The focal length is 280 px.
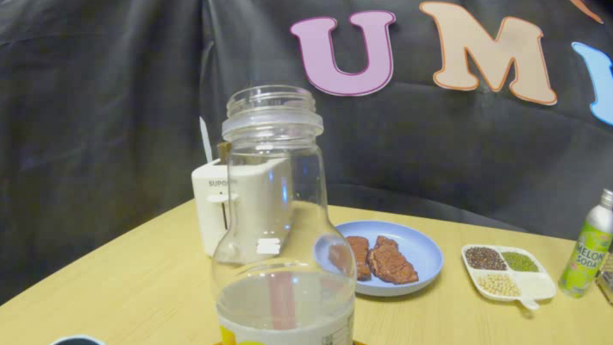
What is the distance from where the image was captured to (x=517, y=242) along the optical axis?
44.7 cm

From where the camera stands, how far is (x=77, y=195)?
0.522m

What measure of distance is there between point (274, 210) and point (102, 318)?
1.348ft

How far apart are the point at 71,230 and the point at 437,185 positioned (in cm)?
96.6

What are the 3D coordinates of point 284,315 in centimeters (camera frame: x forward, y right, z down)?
(8.5, -0.8, 5.6)

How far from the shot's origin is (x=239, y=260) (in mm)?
95

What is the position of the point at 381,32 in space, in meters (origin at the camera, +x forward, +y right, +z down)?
(0.668, 0.203, -0.458)

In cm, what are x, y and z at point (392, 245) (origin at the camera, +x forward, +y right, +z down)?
(43.9, 14.5, 13.3)

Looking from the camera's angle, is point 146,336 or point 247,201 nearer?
point 247,201

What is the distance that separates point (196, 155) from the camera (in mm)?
909

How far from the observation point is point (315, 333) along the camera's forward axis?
0.279ft

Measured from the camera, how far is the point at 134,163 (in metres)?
0.685

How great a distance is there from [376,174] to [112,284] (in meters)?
0.738

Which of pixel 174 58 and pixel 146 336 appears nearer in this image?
pixel 146 336

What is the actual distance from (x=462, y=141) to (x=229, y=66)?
778mm

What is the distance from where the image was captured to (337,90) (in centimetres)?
80.0

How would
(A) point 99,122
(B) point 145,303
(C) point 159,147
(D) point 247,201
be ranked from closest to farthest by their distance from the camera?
(D) point 247,201 → (B) point 145,303 → (A) point 99,122 → (C) point 159,147

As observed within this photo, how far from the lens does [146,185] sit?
723mm

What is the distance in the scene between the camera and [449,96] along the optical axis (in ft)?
2.095

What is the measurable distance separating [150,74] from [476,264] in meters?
0.954

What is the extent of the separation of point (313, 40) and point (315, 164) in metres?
0.809

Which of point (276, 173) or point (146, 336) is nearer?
point (276, 173)

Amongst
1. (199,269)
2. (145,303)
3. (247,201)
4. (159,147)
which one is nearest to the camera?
(247,201)
